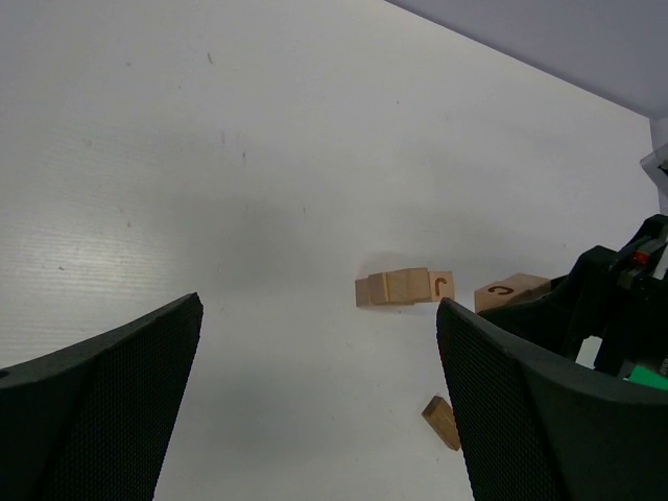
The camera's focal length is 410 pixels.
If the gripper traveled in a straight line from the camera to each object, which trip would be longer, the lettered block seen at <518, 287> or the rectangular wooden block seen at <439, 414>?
the rectangular wooden block

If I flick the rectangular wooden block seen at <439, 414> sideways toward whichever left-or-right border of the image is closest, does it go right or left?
right

